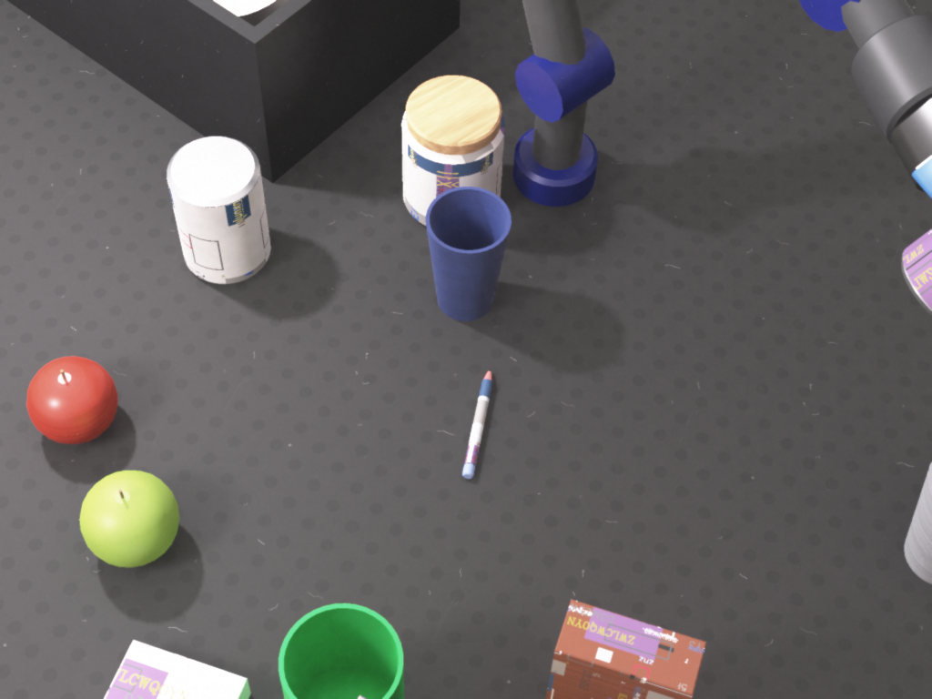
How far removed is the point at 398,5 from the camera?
132.1 cm

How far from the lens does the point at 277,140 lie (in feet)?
4.216

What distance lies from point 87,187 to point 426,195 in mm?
306

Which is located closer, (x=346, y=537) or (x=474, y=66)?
(x=346, y=537)

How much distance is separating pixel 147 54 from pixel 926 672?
0.825 m

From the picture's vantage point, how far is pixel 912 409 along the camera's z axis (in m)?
1.202

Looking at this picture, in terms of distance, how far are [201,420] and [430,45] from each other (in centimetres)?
44.9

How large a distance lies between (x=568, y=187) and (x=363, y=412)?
0.275 meters

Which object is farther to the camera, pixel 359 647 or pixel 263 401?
pixel 263 401

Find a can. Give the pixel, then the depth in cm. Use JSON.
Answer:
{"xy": [219, 209], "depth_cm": 117.0}

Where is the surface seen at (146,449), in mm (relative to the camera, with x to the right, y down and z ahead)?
(-251, 78, 1164)

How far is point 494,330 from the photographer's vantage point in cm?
123.5

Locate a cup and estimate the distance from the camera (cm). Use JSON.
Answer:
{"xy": [467, 229], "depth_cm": 121.8}

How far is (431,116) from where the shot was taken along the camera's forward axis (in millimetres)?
1214

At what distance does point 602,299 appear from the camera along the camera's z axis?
49.45 inches

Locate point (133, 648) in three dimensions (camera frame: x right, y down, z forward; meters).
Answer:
(-0.233, 0.210, 1.041)

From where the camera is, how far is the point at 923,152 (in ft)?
3.161

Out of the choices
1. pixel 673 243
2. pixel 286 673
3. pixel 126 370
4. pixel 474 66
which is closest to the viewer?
pixel 286 673

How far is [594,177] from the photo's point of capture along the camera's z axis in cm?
131.2
